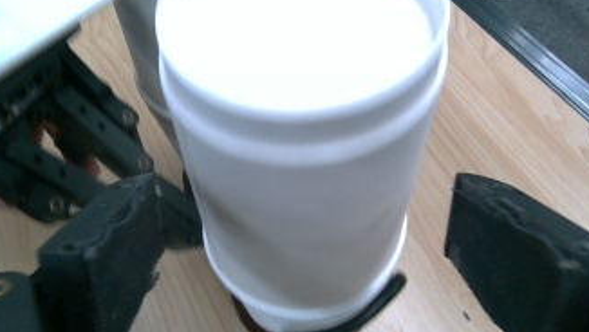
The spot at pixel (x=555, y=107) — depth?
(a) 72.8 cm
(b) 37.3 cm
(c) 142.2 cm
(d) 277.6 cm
(b)
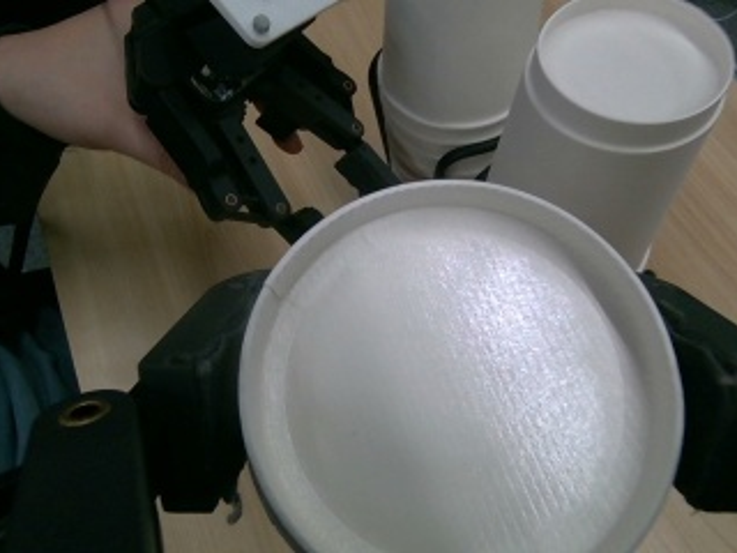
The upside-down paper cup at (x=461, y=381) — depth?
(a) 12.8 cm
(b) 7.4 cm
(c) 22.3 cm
(b)
